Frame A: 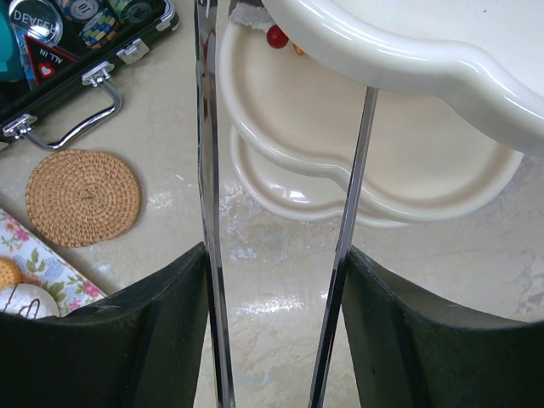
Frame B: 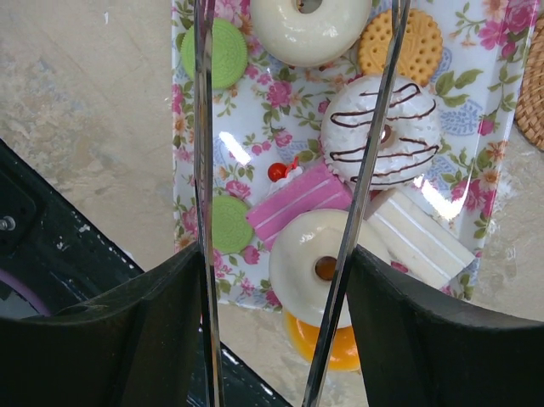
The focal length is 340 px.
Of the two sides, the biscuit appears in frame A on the left.
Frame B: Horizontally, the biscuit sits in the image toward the right.
